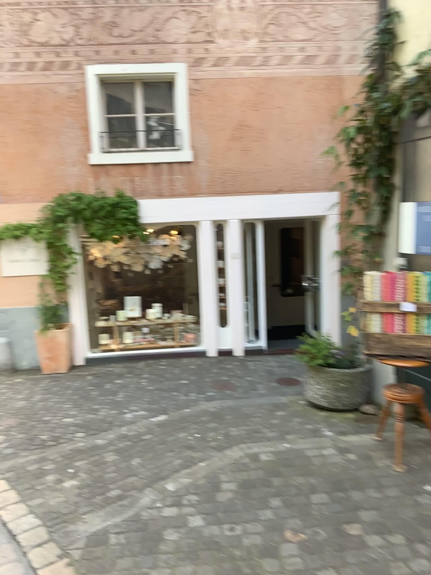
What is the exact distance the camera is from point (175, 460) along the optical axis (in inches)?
136

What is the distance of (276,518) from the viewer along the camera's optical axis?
2.58 m

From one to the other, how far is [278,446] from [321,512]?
87 cm

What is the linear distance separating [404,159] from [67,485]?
3.68 meters

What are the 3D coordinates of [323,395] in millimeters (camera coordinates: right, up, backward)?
(1017, -1041, -4570)

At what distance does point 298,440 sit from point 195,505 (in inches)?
46.2

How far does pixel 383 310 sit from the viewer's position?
3.05 metres

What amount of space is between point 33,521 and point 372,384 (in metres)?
3.02

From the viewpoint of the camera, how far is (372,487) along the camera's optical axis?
2.81 meters

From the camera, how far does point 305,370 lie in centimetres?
472

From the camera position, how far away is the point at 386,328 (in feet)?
9.97

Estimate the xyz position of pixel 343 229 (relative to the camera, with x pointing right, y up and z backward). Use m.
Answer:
(1.30, 0.58, -4.93)

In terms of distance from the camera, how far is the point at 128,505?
283 centimetres

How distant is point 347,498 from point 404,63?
351cm

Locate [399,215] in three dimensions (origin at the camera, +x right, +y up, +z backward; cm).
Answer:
(161, 62, -422)

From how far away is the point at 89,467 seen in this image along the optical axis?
3.47 meters

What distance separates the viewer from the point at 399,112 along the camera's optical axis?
4.12 m
